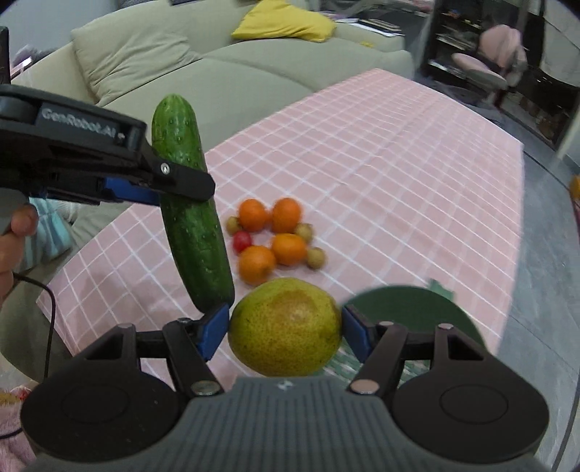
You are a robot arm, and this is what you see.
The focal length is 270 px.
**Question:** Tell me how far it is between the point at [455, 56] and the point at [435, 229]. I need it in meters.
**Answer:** 2.00 m.

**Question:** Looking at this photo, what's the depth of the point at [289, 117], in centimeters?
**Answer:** 56 cm.

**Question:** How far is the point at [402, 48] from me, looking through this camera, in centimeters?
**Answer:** 117 cm.

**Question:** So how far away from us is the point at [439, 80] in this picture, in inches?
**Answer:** 74 in.

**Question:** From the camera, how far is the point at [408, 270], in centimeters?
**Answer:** 34 cm.

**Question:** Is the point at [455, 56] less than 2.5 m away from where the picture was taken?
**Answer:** Yes.

